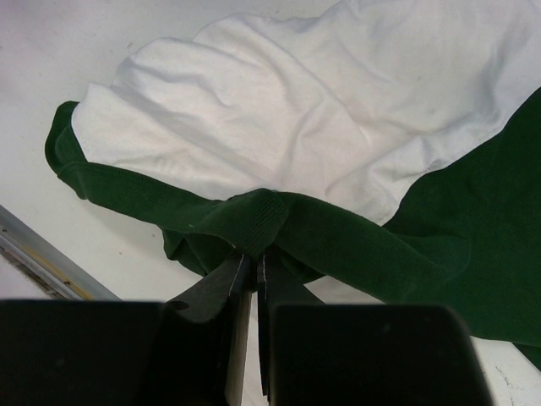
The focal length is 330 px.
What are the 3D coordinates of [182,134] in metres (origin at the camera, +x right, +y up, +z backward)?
(-0.055, 0.046, -0.206)

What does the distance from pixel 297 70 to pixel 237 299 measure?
19.2 cm

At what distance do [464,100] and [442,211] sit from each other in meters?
0.076

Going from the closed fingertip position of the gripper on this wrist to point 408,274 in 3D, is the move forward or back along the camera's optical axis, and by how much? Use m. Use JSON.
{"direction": "forward", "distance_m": 0.026}

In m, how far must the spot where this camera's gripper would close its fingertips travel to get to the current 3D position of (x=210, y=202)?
0.050

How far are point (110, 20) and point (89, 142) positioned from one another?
0.589 feet

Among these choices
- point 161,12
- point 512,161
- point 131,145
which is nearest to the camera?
point 131,145

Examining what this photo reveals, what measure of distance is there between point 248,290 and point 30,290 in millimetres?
337

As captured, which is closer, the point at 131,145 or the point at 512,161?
the point at 131,145

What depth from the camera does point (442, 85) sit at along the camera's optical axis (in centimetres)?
22.4

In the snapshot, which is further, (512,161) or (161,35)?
(161,35)

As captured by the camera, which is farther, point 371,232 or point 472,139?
point 472,139

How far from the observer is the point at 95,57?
31.0cm

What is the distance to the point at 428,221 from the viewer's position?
23.5cm

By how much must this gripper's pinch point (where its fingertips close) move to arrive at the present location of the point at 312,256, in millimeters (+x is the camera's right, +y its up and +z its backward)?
(27, -8, -17)

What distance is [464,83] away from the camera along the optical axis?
21.8 cm

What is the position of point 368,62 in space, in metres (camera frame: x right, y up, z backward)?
(0.071, 0.106, -0.239)

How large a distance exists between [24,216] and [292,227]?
0.304m

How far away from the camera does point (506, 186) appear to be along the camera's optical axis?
23.2cm

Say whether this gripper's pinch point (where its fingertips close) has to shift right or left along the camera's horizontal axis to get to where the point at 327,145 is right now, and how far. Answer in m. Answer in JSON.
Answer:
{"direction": "right", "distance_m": 0.045}

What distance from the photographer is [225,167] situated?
0.207 m

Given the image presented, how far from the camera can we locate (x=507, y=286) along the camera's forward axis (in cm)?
23.5

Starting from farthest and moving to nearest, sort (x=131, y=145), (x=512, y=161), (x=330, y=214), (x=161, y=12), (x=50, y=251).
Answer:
1. (x=50, y=251)
2. (x=161, y=12)
3. (x=512, y=161)
4. (x=131, y=145)
5. (x=330, y=214)

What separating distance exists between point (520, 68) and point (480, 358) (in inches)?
8.20

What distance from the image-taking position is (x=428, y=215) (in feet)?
0.773

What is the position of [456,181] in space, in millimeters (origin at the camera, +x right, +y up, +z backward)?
(134, 19, -237)

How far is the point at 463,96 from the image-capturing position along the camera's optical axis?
0.715 feet
